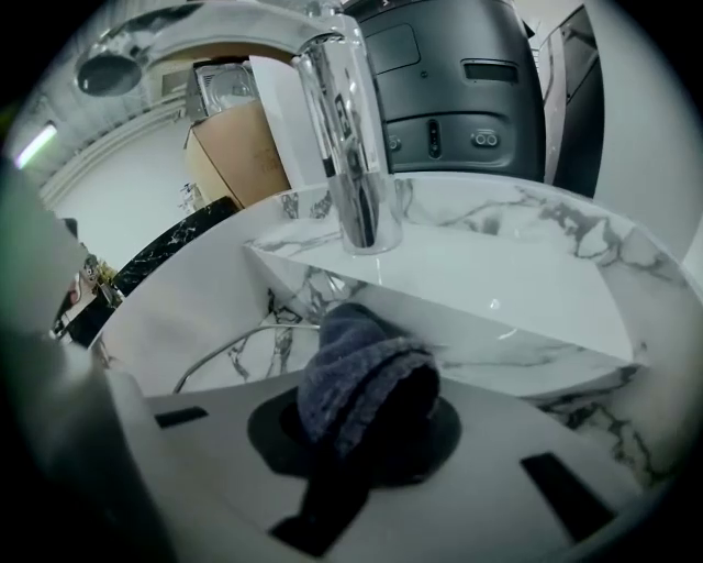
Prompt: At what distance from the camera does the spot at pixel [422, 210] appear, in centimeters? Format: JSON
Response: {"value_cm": 12.2}

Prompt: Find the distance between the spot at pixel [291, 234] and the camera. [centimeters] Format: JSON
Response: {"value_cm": 18.3}

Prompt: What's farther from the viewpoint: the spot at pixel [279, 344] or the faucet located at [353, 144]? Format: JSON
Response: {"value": "spot at pixel [279, 344]"}

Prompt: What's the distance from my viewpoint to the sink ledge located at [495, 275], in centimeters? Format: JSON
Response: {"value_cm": 7.6}

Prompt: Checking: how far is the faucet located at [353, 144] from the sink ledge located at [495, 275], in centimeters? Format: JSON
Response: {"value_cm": 10.6}

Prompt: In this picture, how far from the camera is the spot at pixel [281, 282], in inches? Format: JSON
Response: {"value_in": 7.8}

